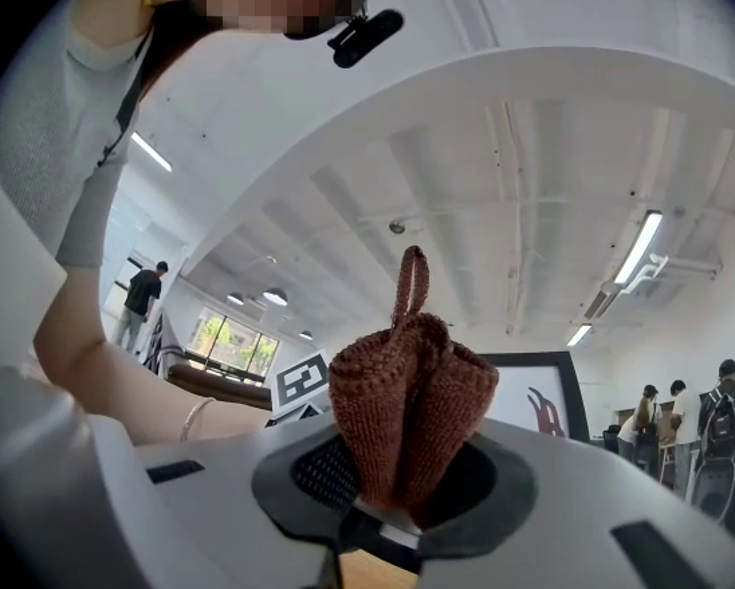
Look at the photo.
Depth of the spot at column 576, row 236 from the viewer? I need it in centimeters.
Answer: 199.4
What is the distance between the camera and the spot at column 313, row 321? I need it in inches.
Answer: 337.3
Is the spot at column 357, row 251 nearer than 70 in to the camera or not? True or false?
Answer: false
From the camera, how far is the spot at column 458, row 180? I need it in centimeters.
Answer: 224.4
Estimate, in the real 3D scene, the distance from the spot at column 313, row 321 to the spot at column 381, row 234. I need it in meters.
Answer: 5.963
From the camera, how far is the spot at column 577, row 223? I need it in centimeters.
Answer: 183.4
